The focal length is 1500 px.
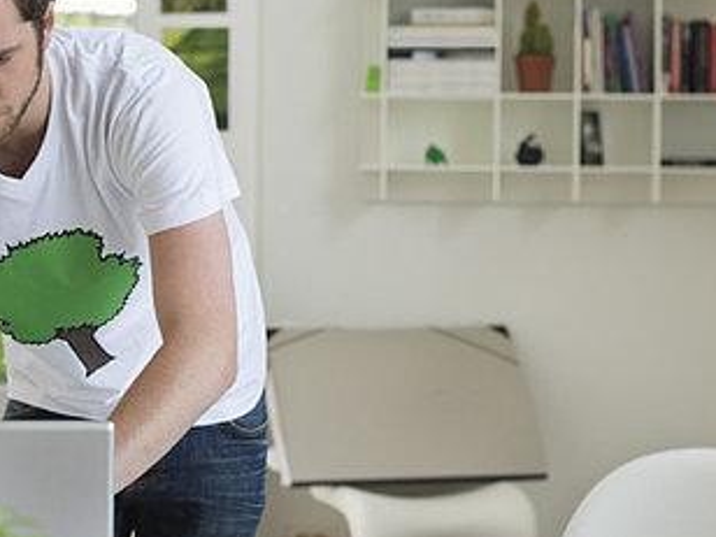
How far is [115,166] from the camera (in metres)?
1.91

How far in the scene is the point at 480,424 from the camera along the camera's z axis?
3.96 meters

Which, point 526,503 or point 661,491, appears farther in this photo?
point 526,503

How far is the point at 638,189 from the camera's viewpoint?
4.25 meters

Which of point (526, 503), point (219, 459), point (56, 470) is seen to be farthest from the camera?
point (526, 503)

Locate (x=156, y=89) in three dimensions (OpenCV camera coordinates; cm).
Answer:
(-25, -23, 190)

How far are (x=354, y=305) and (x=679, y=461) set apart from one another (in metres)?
2.22

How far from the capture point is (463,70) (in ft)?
13.6

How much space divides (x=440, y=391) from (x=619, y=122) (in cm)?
94

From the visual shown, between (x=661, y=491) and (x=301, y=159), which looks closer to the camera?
(x=661, y=491)

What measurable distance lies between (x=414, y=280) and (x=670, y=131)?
2.73 feet

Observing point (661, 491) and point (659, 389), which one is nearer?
point (661, 491)

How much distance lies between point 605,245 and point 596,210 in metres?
0.10

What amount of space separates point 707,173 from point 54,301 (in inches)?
103

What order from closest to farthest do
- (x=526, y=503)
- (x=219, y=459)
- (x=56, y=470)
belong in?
(x=56, y=470)
(x=219, y=459)
(x=526, y=503)

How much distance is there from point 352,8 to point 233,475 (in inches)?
94.7

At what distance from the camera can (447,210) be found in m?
4.26

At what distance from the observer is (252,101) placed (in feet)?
13.7

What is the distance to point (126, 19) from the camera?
4300 mm

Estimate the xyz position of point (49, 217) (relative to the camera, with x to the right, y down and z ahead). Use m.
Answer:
(-0.40, -0.07, 1.93)

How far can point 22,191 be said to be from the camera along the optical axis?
6.23ft

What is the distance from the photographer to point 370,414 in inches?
154

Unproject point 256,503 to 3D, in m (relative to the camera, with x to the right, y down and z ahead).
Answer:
(-0.14, 0.33, 2.12)
